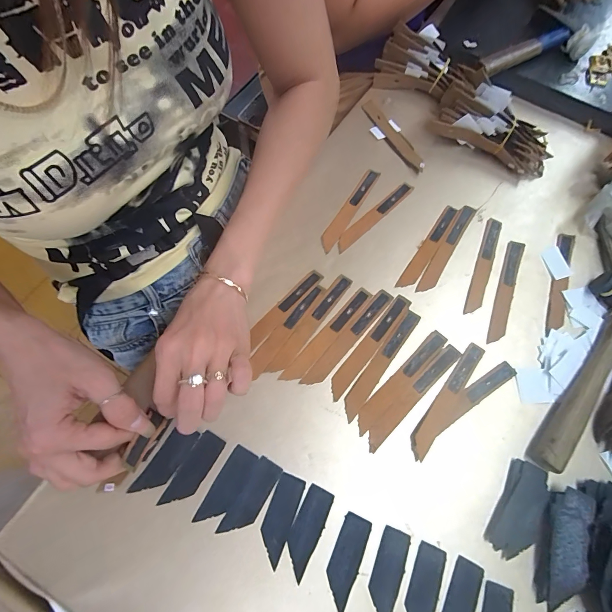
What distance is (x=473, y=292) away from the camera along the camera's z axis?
1.159ft

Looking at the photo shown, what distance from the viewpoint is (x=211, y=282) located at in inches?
11.40

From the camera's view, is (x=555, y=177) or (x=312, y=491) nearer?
(x=312, y=491)

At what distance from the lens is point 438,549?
272 mm

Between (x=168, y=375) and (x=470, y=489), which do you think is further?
(x=470, y=489)

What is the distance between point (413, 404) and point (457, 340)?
0.264ft

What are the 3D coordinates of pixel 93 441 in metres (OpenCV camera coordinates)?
(-0.154, 0.099, 0.240)

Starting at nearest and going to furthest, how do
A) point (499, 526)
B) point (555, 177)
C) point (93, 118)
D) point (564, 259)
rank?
point (93, 118), point (499, 526), point (564, 259), point (555, 177)

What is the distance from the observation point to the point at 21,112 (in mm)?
177

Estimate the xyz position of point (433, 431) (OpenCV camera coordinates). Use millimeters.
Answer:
(116, 114, 300)

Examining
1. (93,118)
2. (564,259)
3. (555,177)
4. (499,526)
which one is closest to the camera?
(93,118)

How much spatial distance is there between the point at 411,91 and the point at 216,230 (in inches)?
12.80

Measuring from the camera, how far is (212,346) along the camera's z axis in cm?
25.1

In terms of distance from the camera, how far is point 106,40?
0.595 ft

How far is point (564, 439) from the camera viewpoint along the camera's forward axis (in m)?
0.291

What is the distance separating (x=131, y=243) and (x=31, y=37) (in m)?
0.184

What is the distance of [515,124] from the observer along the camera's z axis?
392mm

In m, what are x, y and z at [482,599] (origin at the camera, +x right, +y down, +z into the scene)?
(0.140, 0.233, 0.262)

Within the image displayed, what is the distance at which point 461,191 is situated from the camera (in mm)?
398

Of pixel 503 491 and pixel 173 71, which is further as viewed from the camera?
pixel 503 491

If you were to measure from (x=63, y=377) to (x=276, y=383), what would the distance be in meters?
0.165

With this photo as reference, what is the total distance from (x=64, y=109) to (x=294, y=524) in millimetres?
331

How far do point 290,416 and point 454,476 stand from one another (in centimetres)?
15.4
